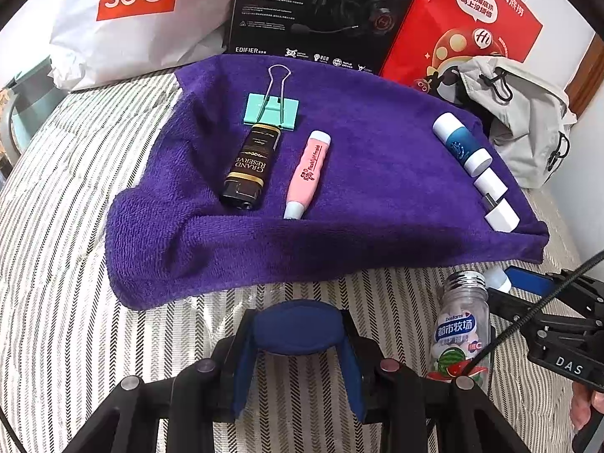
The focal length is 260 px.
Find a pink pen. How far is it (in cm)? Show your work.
Position in the image: (306, 175)
Endpoints: (294, 172), (318, 180)
Apparent span = √((318 - 294)² + (180 - 172)²) = 25 px
Actual span ≈ 1.6 cm
Depth = focal length × actual span / apparent span = 260 × 1.6 / 25 = 16.6 cm
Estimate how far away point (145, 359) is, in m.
0.104
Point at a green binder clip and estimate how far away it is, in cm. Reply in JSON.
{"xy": [278, 110], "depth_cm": 18.6}
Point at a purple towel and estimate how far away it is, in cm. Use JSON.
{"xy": [394, 201], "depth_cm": 18.2}
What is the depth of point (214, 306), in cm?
12.5
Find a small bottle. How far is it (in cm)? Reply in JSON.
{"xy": [462, 330], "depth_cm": 11.3}
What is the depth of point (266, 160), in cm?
16.0
